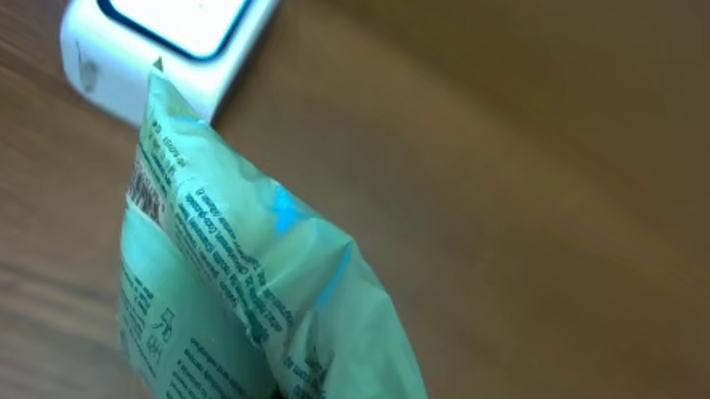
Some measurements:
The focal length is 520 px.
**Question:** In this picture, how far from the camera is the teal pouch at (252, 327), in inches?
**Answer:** 3.4 in.

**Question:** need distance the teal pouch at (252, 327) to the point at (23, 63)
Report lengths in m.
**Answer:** 0.304 m.

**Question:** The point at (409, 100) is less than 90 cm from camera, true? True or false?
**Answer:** True.

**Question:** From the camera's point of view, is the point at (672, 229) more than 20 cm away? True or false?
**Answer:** True.

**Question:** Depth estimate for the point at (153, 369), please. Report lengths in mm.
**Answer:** 113 mm.

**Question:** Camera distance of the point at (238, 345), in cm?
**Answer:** 9.7 cm.

